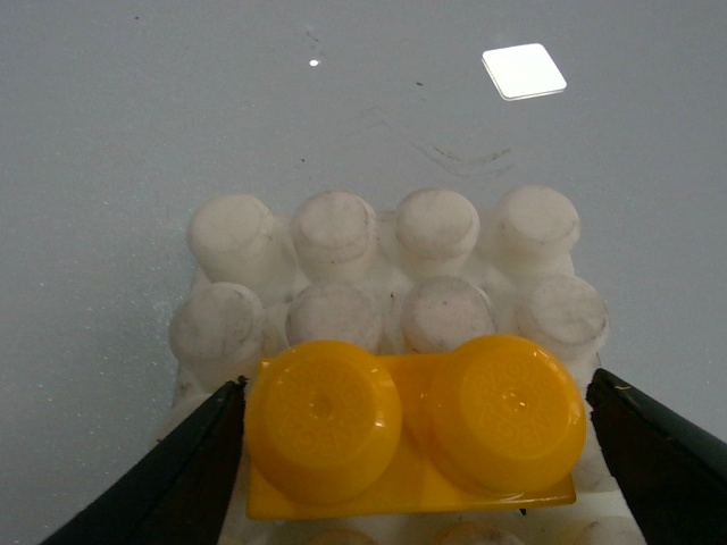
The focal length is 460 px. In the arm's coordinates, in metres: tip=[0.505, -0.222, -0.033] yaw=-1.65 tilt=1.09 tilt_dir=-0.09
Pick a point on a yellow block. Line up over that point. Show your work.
Yellow block: pixel (411, 426)
Going straight down, the gripper lands at: (402, 374)
Offset right in the image ~ 0.000 m
Offset up in the image ~ -0.014 m
Image right, in the arm's axes = (cos(yaw), sin(yaw)) = (cos(-1.65), sin(-1.65)) = (-0.079, -0.997)
Image up, in the arm's axes = (-sin(yaw), cos(yaw)) = (0.997, -0.079)
Move = offset right * image right + offset up * image up = 0.000 * (-0.079, -0.997) + (-0.014) * (0.997, -0.079) = (-0.014, 0.001) m
Goal = tip + move = (0.505, -0.222) + (-0.014, 0.001) = (0.491, -0.221) m
Length of the move = sqrt((-0.014)**2 + 0.001**2) = 0.014 m
Lined up before the move (within 0.02 m)? 0.014 < 0.02, so yes
